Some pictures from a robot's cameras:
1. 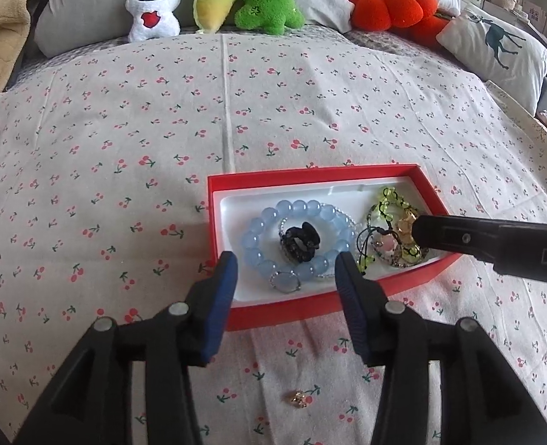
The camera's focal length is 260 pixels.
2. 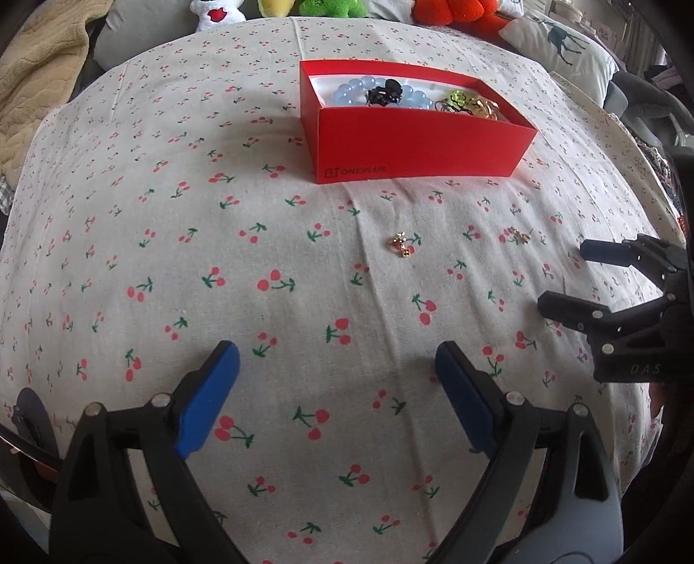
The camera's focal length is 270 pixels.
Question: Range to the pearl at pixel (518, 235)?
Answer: 0.157 meters.

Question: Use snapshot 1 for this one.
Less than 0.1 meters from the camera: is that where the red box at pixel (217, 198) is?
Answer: No.

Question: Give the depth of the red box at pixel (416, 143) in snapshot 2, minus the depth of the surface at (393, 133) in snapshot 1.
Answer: -0.162 meters.

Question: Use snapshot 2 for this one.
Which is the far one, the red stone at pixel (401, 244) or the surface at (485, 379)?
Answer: The red stone at pixel (401, 244).

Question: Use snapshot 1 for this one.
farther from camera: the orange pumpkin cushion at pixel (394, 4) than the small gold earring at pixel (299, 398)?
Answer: Yes.

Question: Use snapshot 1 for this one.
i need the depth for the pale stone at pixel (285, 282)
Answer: 0.150 meters.

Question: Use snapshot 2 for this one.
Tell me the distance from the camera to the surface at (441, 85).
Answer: 0.183 meters.

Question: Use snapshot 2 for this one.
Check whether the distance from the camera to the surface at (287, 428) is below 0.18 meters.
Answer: Yes.

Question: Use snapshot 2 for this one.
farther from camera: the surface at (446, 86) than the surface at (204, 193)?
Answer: Yes.

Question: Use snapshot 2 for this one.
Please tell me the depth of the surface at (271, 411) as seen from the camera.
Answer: 0.100 meters.

